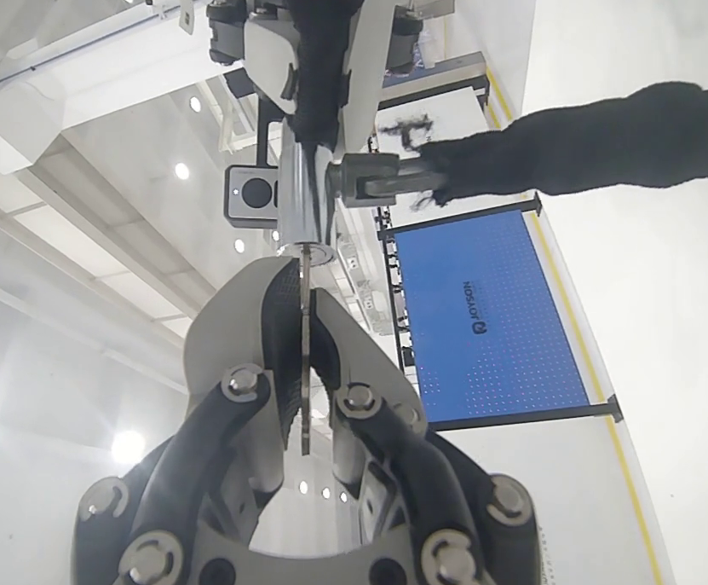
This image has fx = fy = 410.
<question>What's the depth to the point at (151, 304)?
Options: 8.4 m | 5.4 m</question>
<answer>5.4 m</answer>
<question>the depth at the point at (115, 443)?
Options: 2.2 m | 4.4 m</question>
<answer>4.4 m</answer>
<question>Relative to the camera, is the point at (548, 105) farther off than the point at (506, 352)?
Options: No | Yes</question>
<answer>No</answer>
